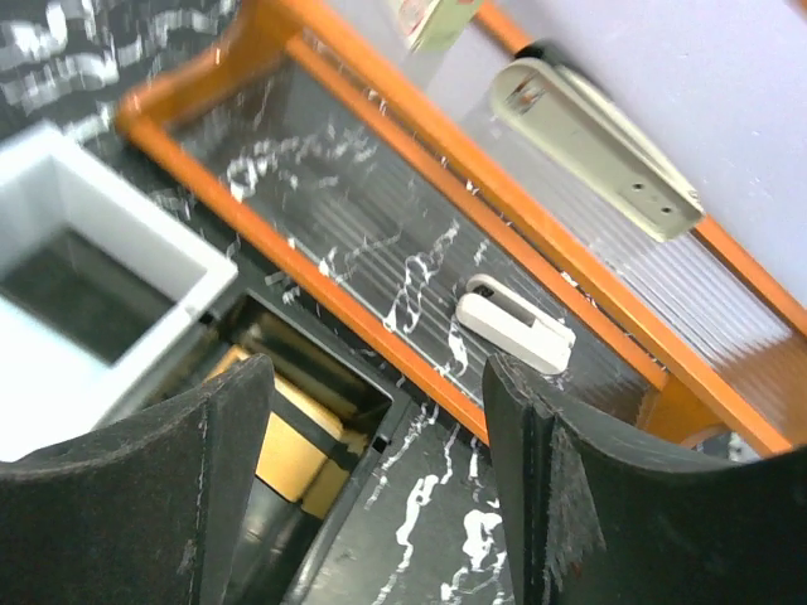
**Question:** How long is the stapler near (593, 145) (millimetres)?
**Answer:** roughly 155 millimeters

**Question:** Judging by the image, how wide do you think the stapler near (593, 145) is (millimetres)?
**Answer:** roughly 49 millimeters

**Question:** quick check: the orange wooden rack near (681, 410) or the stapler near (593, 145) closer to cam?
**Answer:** the stapler

